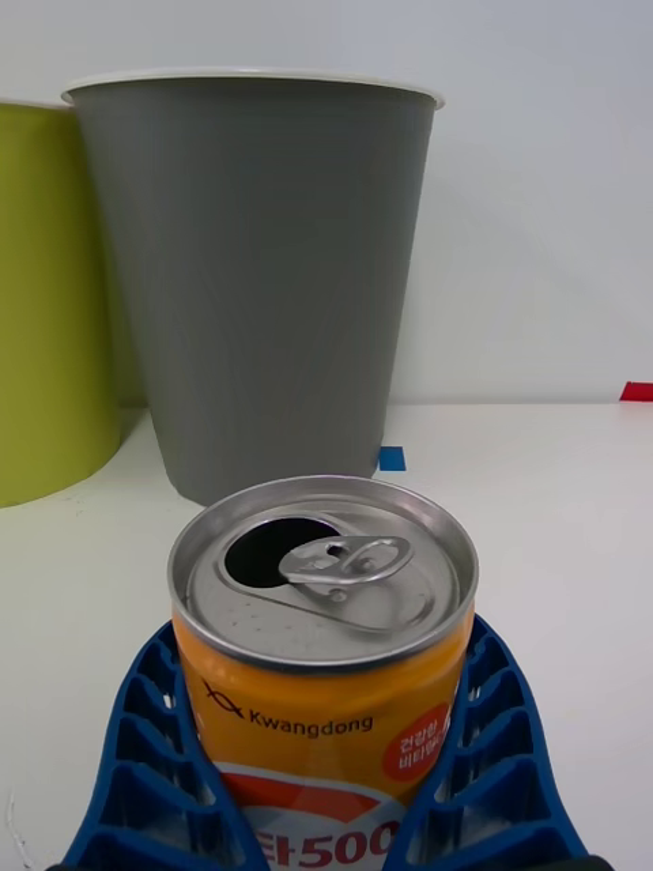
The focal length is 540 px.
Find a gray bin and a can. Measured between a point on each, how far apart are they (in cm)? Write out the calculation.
Gray bin: at (261, 267), depth ~ 25.9 cm
Can: at (374, 675), depth ~ 8.1 cm
Offset in the image plane ~ 12.4 cm
Depth offset = 25.9 - 8.1 = 17.8 cm
Distance = sqrt(offset in the image plane**2 + depth offset**2) = sqrt(12.4**2 + 17.8**2) = 21.7 cm
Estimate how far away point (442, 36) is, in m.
0.370
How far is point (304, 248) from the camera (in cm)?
25.8
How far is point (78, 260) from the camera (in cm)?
32.8
